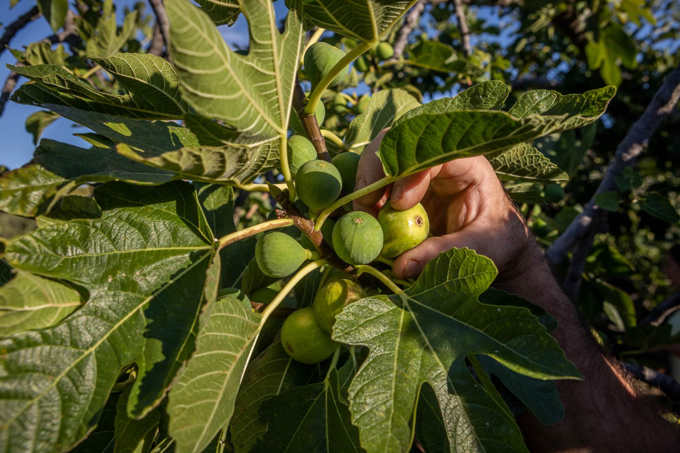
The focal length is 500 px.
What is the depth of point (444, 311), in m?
0.331
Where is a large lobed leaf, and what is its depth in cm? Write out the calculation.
Location: (482, 127)
Endpoints: (380, 148), (612, 95)
Apparent size = √((612 - 380)² + (148 - 95)²) = 238 px
Physical size ≈ 13.9 cm
Depth = focal length × physical size / apparent size = 500 × 13.9 / 238 = 29.2 cm
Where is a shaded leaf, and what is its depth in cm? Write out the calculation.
Location: (86, 97)
Endpoints: (14, 92), (177, 90)
Apparent size = √((177 - 14)² + (92 - 90)²) = 163 px
Physical size ≈ 11.5 cm
Depth = focal length × physical size / apparent size = 500 × 11.5 / 163 = 35.3 cm
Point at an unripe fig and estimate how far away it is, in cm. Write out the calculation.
Location: (306, 337)
Endpoints: (288, 316), (323, 360)
Apparent size = √((323 - 288)² + (360 - 316)²) = 56 px
Physical size ≈ 4.0 cm
Depth = focal length × physical size / apparent size = 500 × 4.0 / 56 = 35.7 cm
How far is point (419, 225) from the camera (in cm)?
37.2
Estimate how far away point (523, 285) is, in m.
0.496
